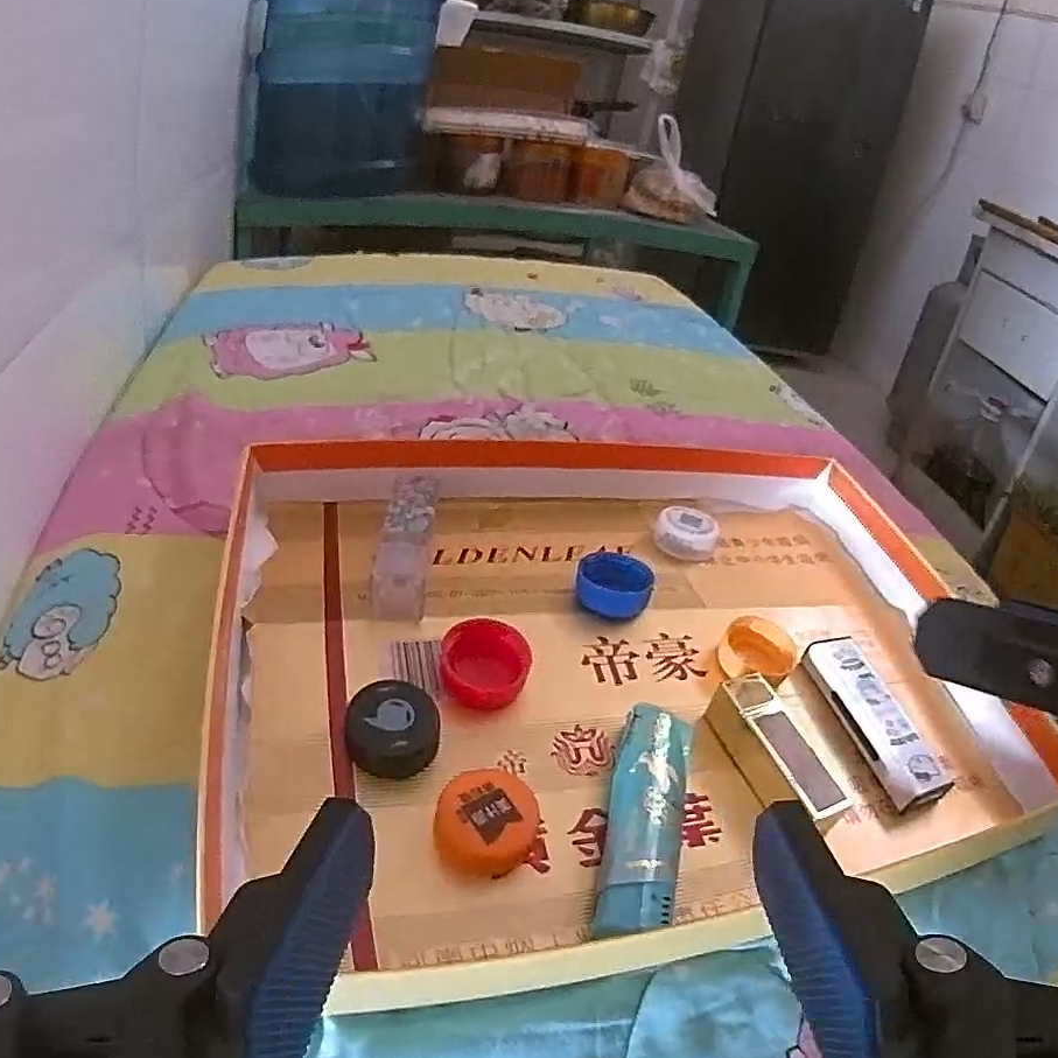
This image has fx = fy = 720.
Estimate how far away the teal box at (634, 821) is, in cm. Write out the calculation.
True size: about 2.3 cm
Opposite edges: (605, 818), (683, 828)
Apparent size = sqrt((683 - 605)^2 + (828 - 818)^2) = 79 px
Distance from the camera = focal length * true size / apparent size = 720 * 2.3 / 79 = 21.0 cm
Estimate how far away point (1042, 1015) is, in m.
0.064
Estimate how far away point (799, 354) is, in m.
2.251
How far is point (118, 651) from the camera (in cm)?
22.5
